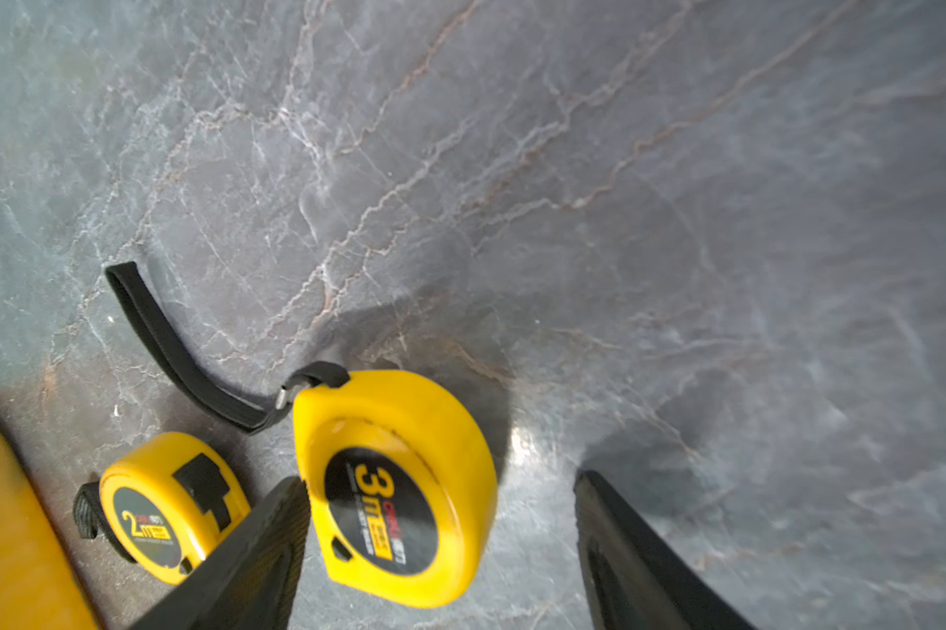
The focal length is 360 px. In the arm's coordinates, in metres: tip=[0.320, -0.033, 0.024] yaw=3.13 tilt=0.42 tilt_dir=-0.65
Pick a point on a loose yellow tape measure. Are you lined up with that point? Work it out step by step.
Loose yellow tape measure: at (394, 490)
Spot straight below the gripper: (440, 504)
Offset right in the image ≈ -0.009 m
Offset up in the image ≈ 0.008 m
Image right, in the arm's axes = (cos(yaw), sin(yaw)) = (cos(3.13), sin(3.13)) = (-1.000, 0.012)
Image up, in the arm's axes = (-sin(yaw), cos(yaw)) = (-0.012, -1.000)
Move = offset right × image right + offset up × image up = -0.009 × (-1.000, 0.012) + 0.008 × (-0.012, -1.000) = (0.009, -0.008) m
Target = tip + move = (0.320, -0.033) + (0.009, -0.008) = (0.329, -0.041) m
Length of the move = √(0.009² + (-0.008)²) = 0.012 m
Lined up (within 0.02 m)? 0.012 < 0.02, so yes
